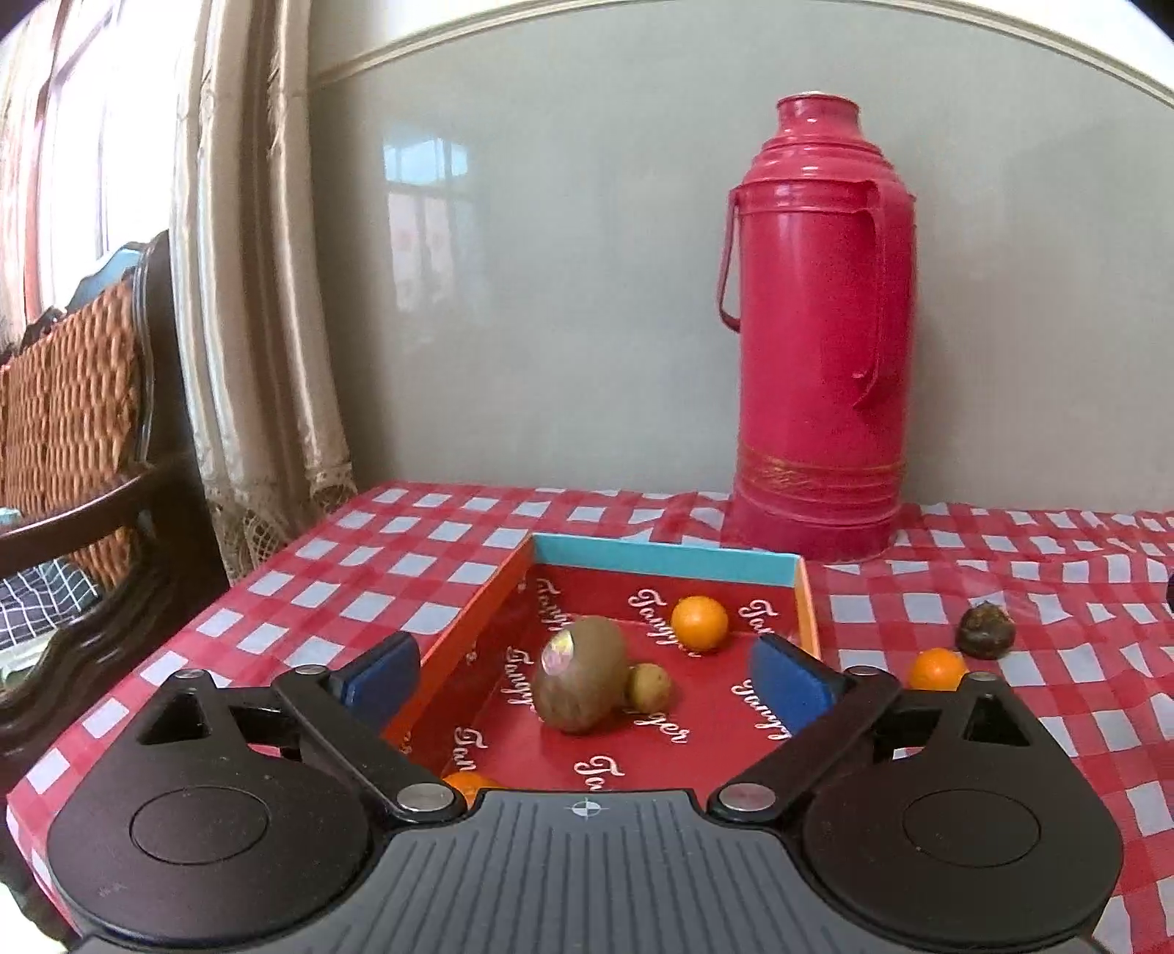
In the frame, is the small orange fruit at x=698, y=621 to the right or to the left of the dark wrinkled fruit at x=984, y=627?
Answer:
left
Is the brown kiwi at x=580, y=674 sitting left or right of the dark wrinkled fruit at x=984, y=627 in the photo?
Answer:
left
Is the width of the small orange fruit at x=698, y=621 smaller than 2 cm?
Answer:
no
